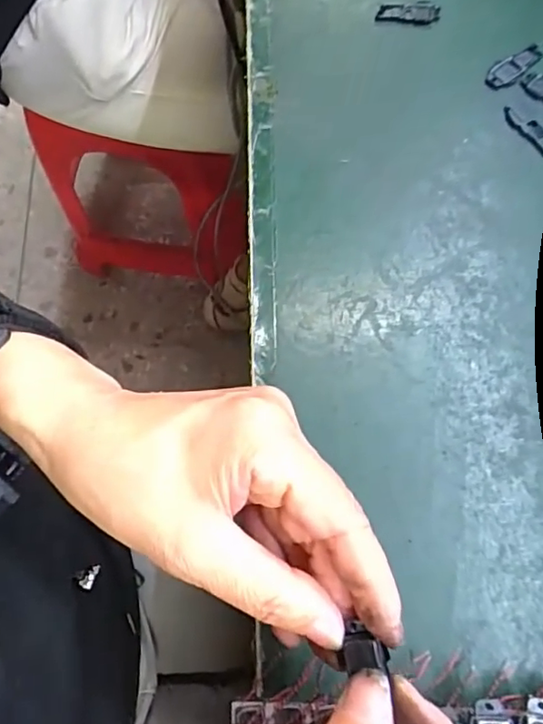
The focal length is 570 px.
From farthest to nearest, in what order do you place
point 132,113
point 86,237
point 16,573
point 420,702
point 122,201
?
1. point 122,201
2. point 86,237
3. point 132,113
4. point 16,573
5. point 420,702

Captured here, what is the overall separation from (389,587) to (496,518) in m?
0.108

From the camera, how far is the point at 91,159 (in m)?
1.128

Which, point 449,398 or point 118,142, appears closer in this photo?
point 449,398

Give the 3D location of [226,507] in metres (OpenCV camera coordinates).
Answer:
(-0.015, 0.049, 0.194)

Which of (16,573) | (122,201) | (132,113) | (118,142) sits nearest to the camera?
(16,573)

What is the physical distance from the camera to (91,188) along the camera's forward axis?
1179 mm

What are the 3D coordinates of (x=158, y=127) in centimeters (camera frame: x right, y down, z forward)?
(-12.9, -26.8, 63.8)

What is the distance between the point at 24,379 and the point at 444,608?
0.208m

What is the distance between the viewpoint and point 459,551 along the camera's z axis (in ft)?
0.899

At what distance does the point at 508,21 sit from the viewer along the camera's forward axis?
1.158 feet

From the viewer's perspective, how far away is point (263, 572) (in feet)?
0.637

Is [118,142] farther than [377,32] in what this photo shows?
Yes

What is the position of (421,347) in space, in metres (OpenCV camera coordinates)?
(0.078, -0.008, 0.302)

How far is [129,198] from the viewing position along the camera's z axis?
44.38 inches

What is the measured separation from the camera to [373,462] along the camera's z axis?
0.287 m

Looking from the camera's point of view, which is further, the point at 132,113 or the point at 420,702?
the point at 132,113

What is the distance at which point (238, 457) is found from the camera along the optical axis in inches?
7.35

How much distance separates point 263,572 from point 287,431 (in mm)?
48

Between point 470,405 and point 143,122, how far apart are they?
510 millimetres

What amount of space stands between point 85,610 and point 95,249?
798mm

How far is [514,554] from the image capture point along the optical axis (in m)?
0.273

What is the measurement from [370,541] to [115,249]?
901mm
